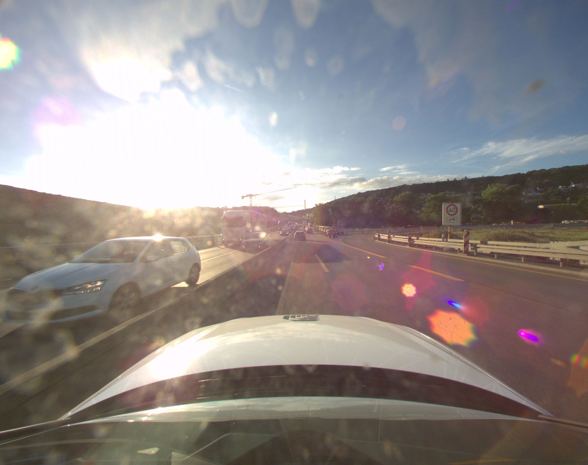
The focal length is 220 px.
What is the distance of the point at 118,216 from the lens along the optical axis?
2397cm

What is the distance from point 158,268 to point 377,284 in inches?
222

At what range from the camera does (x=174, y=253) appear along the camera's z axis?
218 inches

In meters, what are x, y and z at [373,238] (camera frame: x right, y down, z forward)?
(12.90, 1.20, 37.60)

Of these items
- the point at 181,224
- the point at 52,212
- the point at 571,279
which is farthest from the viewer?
the point at 181,224

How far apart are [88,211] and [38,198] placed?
11.3ft

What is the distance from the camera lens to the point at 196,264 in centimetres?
669

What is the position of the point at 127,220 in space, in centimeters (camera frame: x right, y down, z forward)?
(-1904, -122, 2453)

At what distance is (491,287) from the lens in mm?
5758

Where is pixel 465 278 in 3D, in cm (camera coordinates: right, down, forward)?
(527, 146, 695)

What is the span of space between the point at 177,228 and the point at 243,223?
48.0 ft

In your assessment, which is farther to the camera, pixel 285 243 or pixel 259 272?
pixel 285 243

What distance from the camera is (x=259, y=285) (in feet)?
20.9

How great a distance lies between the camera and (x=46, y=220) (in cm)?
1572

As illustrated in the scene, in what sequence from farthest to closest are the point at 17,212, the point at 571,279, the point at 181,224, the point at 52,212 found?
1. the point at 181,224
2. the point at 52,212
3. the point at 17,212
4. the point at 571,279

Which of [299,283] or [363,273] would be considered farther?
[363,273]

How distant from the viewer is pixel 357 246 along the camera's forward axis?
2142 cm

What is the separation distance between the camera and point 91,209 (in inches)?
845

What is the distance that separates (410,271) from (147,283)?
8.20 meters

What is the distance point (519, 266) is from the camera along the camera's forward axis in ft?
29.9

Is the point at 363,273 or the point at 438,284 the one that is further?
the point at 363,273

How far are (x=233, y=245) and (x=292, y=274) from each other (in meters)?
18.1

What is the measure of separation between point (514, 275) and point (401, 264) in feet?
11.7
